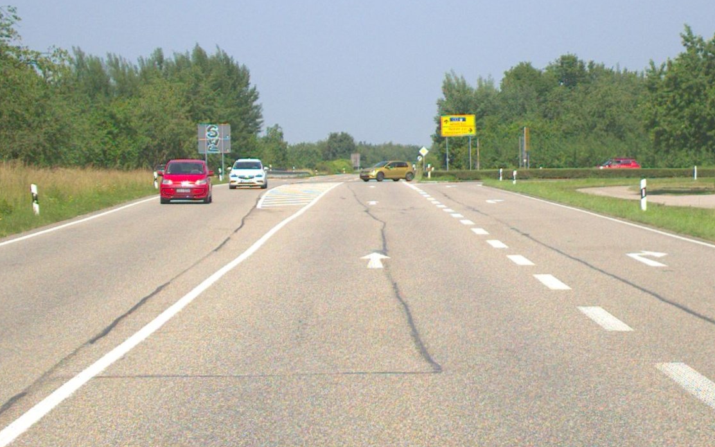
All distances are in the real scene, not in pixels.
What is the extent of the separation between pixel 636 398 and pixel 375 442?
111 inches

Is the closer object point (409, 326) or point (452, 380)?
point (452, 380)

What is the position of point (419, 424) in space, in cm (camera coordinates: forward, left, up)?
(1293, -36, -117)

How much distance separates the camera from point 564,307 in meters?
22.9

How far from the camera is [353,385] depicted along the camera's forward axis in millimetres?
15229

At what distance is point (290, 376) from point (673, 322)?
6.03 m

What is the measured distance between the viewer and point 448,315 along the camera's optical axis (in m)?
21.9

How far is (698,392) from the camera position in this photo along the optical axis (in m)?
14.7

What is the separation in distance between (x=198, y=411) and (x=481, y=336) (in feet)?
19.4

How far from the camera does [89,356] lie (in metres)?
17.6

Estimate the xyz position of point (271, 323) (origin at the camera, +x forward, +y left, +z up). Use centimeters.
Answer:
(2106, 82, -95)

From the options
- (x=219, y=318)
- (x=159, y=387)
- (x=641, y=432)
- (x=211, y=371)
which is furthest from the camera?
(x=219, y=318)

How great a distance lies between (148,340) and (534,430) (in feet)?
23.2

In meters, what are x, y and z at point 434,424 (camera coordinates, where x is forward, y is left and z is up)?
(12.93, -0.45, -1.17)

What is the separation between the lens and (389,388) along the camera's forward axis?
589 inches

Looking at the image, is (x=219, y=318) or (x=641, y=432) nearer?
(x=641, y=432)

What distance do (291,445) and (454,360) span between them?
5172 mm

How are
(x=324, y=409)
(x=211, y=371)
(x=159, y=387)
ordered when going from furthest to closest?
(x=211, y=371)
(x=159, y=387)
(x=324, y=409)

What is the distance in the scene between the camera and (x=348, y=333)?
64.8ft

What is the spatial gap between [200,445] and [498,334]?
7.81 m

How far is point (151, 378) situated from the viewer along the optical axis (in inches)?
620

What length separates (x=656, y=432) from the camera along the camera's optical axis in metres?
12.5
